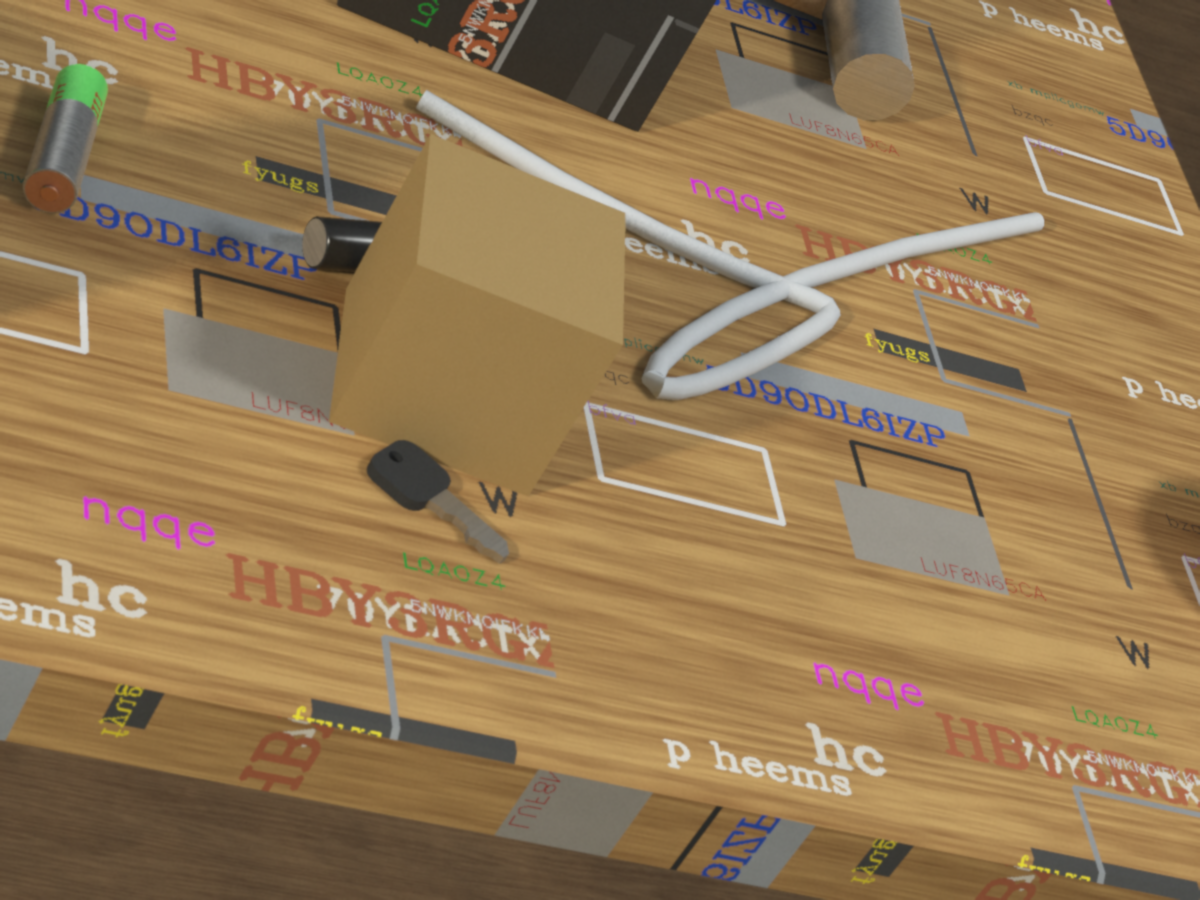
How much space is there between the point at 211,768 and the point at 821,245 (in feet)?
1.047

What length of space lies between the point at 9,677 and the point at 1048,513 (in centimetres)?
34.7

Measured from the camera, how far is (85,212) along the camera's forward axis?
0.827m

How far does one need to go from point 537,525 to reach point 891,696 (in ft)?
0.346

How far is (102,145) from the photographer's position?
33.48 inches

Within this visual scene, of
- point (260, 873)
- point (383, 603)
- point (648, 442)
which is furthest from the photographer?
point (260, 873)

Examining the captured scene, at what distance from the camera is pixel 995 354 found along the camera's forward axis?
980mm

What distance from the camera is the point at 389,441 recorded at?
815 millimetres

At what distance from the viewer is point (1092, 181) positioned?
108.8 cm

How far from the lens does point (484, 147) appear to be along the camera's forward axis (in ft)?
3.049

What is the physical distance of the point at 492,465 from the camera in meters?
0.819

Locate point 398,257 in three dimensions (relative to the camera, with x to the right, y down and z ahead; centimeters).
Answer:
(-5.1, -4.9, 80.2)

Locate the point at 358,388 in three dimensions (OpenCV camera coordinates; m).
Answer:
(-0.062, -0.016, 0.803)

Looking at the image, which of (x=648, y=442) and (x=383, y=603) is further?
(x=648, y=442)

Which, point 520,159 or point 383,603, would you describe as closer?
point 383,603

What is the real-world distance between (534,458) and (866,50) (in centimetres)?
27.2

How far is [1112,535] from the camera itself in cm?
93.7

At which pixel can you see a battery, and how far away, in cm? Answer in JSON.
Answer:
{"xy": [65, 139], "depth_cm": 82.1}
